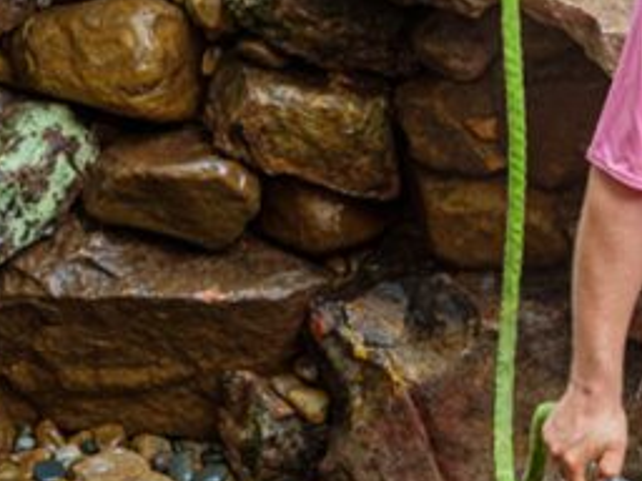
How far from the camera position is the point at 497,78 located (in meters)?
4.17

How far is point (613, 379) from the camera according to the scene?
104 inches

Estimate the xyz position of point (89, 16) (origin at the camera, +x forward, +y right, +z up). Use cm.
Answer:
(449, -54, 53)

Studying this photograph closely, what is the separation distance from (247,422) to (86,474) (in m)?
0.41

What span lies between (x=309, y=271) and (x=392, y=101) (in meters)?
0.51

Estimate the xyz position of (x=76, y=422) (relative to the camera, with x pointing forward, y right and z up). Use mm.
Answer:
(4933, -632, -476)

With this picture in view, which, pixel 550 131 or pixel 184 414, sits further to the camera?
pixel 184 414

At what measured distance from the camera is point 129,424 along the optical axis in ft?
16.1

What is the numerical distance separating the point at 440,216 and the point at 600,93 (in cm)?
61

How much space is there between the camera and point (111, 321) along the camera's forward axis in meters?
4.74

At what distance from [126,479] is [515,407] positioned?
0.95 metres

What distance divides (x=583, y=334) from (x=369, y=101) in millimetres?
1871

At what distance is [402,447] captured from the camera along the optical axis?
14.4 ft

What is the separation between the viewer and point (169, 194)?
465 cm

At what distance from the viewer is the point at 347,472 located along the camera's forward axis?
14.6 feet

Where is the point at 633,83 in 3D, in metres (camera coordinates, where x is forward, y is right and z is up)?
(2.41, 0.41, 0.21)

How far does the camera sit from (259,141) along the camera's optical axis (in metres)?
4.51

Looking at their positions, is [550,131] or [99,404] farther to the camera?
[99,404]

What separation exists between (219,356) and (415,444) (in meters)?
0.62

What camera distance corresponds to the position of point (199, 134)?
468cm
